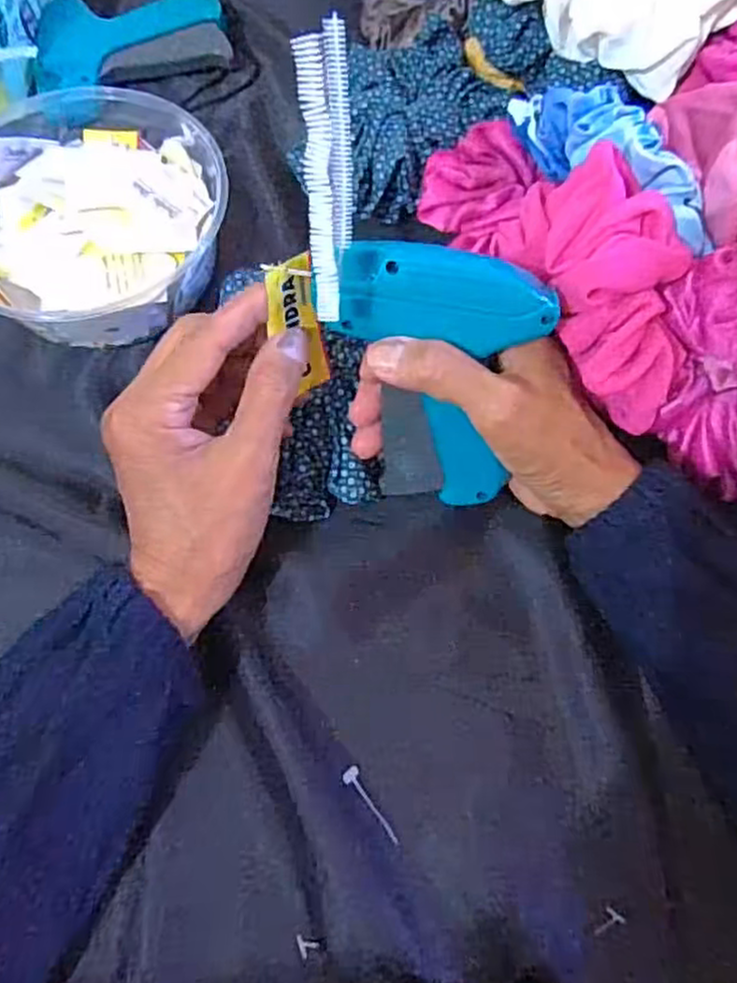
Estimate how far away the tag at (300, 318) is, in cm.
31.5
